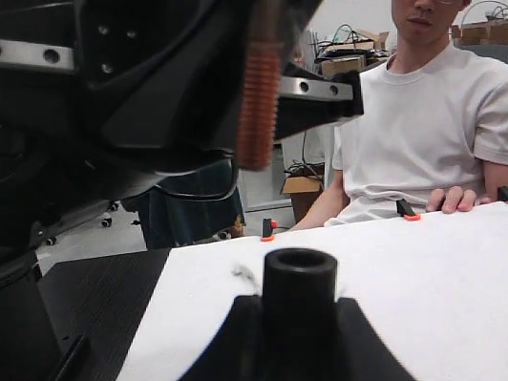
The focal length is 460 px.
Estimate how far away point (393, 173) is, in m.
0.885
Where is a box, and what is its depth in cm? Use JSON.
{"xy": [305, 190], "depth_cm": 229.1}
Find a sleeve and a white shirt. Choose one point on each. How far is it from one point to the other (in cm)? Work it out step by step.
Sleeve: pixel (502, 142), depth ≈ 79.7 cm
White shirt: pixel (454, 114), depth ≈ 82.8 cm
Offset in the image plane ≈ 9.1 cm
Depth offset = 82.8 - 79.7 = 3.1 cm
Straight-line distance = √(offset in the image plane² + depth offset²) = √(9.1² + 3.1²) = 9.6 cm
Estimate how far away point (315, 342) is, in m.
0.103
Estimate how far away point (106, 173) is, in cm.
19.5
